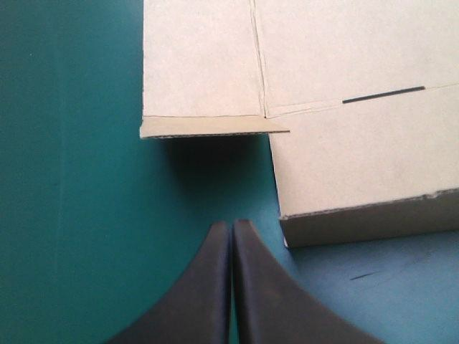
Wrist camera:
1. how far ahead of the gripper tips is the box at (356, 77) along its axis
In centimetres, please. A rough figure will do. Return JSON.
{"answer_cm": 18}
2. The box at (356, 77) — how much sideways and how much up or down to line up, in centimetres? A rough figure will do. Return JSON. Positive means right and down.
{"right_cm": 10, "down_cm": -3}
